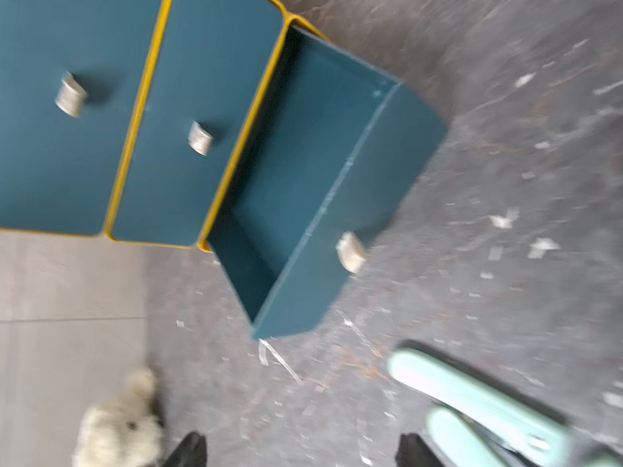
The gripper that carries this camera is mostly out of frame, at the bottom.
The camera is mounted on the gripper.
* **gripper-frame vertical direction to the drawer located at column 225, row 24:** up
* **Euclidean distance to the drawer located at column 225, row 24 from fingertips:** 8.8in
